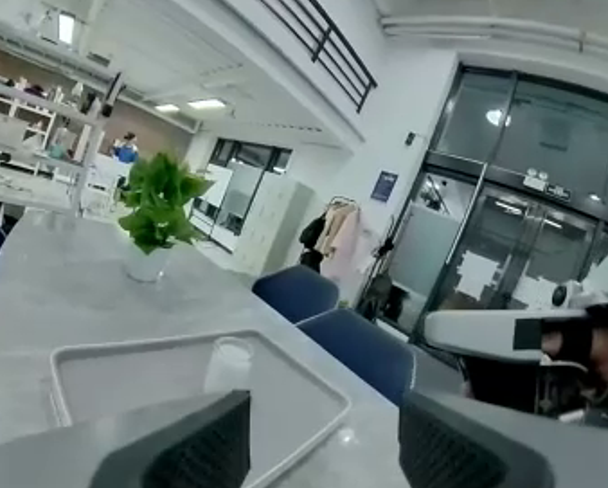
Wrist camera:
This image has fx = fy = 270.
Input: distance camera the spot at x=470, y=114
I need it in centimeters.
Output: 365.5 centimeters
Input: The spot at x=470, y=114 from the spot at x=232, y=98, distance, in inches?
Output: 155.5 inches
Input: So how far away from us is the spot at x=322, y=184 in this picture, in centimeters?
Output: 460.7 centimeters
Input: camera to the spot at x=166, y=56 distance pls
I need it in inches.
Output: 132.2 inches
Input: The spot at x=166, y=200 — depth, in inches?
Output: 22.1 inches
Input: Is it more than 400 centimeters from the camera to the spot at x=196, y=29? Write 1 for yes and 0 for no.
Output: 0
